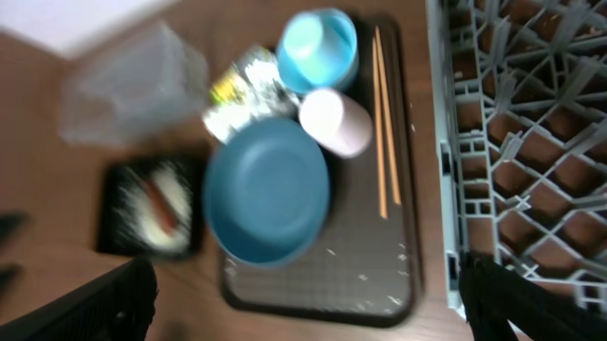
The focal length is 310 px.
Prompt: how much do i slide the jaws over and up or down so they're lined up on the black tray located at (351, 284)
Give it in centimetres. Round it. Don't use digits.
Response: right: six centimetres, then down: twenty-two centimetres

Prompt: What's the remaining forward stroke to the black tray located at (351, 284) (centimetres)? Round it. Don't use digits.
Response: twenty-two centimetres

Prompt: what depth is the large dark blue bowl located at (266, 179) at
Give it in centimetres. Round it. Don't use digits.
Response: forty-seven centimetres

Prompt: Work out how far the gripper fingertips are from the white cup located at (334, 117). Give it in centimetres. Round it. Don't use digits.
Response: twenty-six centimetres

